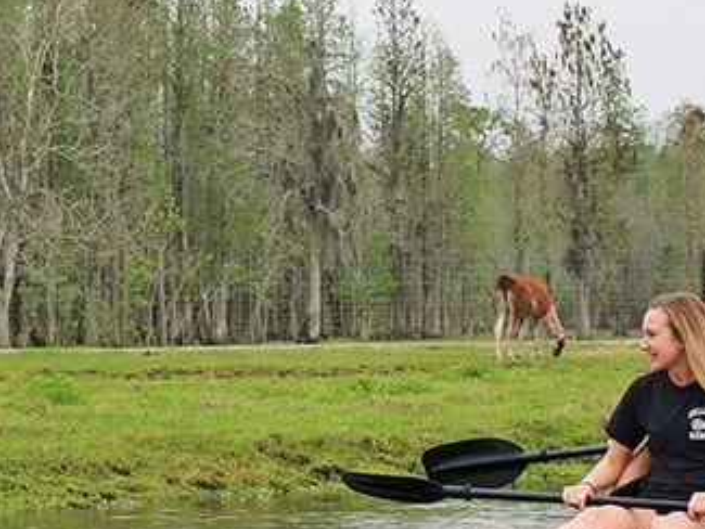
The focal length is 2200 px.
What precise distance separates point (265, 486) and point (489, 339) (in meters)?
42.1

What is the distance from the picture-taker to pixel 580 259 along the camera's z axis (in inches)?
2782

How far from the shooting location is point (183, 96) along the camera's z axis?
231 ft

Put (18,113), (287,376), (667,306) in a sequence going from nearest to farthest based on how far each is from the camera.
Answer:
(667,306) → (287,376) → (18,113)

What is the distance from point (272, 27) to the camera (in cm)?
7194

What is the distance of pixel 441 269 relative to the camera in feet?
234

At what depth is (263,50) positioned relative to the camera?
70.3 metres

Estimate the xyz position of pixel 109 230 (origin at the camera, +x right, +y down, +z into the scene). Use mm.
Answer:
(-6612, -915, 59881)

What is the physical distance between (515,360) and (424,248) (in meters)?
38.3

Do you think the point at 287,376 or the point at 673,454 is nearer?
the point at 673,454

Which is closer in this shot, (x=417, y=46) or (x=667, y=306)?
(x=667, y=306)

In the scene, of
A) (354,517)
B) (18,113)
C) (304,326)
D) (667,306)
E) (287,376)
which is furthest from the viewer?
(304,326)

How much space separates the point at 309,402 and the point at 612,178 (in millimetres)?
45963

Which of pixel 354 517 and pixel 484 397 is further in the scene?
pixel 484 397

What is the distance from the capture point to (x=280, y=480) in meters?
22.2

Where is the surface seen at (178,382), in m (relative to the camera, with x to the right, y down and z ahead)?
(-2.56, 1.74, 32.41)

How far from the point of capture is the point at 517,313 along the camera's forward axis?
41.9 metres

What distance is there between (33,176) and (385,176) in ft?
58.7

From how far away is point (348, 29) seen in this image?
72.6 metres

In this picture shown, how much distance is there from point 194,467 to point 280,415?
3.89 m

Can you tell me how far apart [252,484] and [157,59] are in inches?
1837

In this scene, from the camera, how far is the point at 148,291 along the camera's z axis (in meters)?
69.0

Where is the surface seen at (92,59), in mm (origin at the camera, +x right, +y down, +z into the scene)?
(-7236, -5697, 61236)
